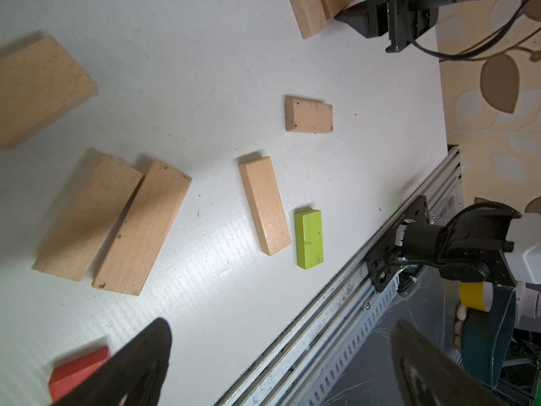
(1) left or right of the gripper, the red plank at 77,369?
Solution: Should be left.
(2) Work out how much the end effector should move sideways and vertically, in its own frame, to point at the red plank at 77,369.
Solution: Move the gripper 13.0 centimeters to the left and 6.7 centimeters down.
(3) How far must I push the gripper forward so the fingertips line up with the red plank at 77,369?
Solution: Estimated 2.1 centimeters.
